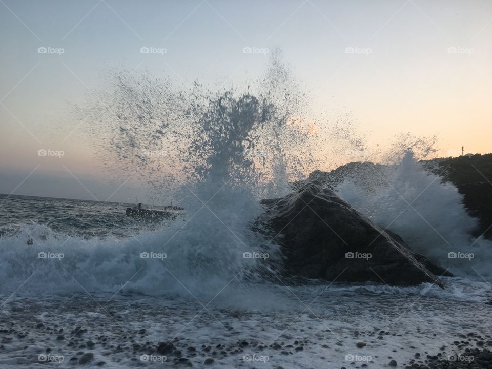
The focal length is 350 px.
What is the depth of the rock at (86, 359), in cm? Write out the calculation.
Opposite edges: (78, 362), (93, 355)
True size ≈ 21.8 cm
Size in pixels = √((93 − 78)² + (362 − 355)²) = 17 px
Depth = focal length × true size / size in pixels = 350 × 21.8 / 17 = 448.8 cm
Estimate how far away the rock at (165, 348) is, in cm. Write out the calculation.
Opposite edges: (156, 348), (175, 347)
True size ≈ 25.9 cm
Size in pixels = √((175 − 156)² + (348 − 347)²) = 19 px
Depth = focal length × true size / size in pixels = 350 × 25.9 / 19 = 477.1 cm
